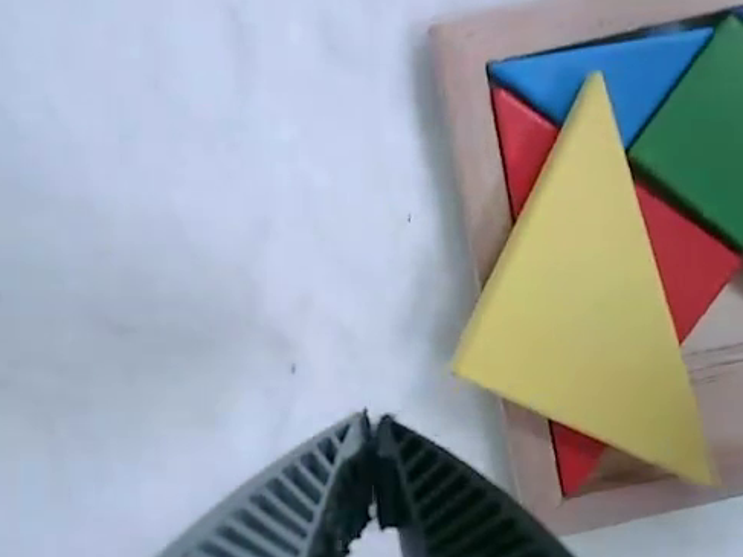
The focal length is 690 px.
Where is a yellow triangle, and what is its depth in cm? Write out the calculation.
Position in the image: (594, 299)
Opposite edges: (462, 333), (659, 276)
Span in the image = sqrt((659 - 462)**2 + (333 - 276)**2) = 205 px
Actual span ~ 4.3 cm
Distance from the camera = focal length * actual span / span in the image = 690 * 4.3 / 205 = 14.5 cm
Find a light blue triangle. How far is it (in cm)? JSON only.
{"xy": [609, 69], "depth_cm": 13.4}
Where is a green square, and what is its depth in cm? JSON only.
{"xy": [739, 122], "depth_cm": 13.6}
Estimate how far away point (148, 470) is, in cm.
16.1
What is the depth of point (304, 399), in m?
0.156
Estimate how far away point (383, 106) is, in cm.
13.8
